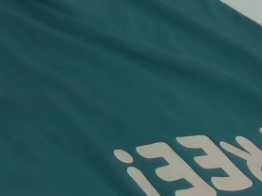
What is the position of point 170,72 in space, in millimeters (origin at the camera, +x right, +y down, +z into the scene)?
(32, -21, 485)

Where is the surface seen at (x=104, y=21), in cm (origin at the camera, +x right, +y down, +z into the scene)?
(-2.3, -6.7, 51.2)

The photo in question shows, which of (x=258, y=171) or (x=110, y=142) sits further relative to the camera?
(x=258, y=171)

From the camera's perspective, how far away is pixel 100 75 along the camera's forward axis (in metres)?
0.432

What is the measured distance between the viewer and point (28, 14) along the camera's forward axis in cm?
46.5

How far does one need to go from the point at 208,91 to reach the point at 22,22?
0.525 feet

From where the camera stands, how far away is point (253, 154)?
1.410ft

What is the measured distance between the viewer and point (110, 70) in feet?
1.459

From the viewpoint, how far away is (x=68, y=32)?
0.468 metres

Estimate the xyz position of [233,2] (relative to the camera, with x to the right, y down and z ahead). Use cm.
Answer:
(12.0, -11.3, 71.9)

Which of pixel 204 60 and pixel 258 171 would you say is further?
pixel 204 60

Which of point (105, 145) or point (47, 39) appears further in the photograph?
point (47, 39)

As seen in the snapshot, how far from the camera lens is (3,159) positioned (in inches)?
12.21

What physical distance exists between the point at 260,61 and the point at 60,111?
262 mm

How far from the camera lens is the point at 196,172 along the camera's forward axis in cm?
38.0

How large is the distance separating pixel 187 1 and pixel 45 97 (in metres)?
0.306

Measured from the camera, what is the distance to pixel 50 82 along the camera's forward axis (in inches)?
15.57

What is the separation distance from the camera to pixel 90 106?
392 millimetres

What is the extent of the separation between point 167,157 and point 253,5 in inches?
16.07

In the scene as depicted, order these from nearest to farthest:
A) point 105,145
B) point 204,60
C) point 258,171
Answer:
point 105,145
point 258,171
point 204,60

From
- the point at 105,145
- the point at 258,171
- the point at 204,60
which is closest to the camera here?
the point at 105,145

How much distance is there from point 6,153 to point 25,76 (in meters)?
0.087
